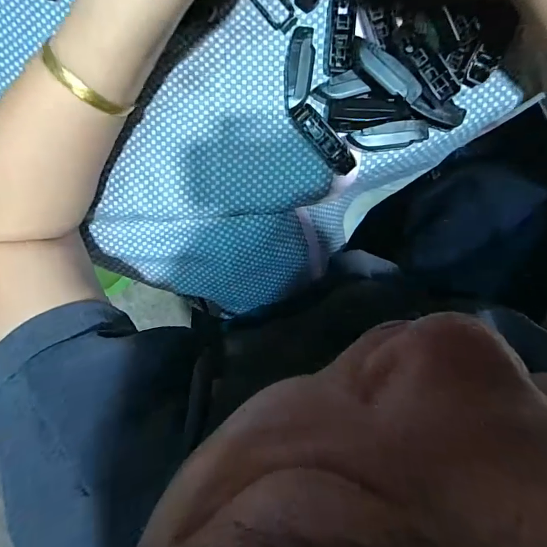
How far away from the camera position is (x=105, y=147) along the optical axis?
0.266 meters

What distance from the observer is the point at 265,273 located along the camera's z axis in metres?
0.414

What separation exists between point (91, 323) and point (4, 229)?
0.092 meters

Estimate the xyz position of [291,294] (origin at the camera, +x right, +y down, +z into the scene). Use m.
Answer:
(0.020, 0.023, 0.433)

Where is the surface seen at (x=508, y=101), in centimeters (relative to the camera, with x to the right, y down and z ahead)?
(16.8, -12.3, 27.9)

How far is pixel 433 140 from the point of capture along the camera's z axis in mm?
288

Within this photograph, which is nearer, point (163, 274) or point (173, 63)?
point (173, 63)

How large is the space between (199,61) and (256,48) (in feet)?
0.140

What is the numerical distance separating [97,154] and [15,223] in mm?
72

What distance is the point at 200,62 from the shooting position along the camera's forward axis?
0.937ft

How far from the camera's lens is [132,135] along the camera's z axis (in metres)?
0.294

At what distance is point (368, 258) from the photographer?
467 mm

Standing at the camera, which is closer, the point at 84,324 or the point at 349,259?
the point at 84,324

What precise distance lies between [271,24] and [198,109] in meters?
0.079

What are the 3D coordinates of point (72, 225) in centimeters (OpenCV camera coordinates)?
(-14.7, -3.6, 28.5)

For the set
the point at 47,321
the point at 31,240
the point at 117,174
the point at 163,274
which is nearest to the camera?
the point at 47,321

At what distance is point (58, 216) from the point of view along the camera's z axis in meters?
0.276

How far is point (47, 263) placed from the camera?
0.279m

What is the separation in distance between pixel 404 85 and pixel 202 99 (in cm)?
14.3

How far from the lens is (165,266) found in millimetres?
382

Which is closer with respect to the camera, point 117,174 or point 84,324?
point 84,324

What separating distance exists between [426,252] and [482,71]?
0.210 metres

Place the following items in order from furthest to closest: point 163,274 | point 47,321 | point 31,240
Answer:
point 163,274, point 31,240, point 47,321
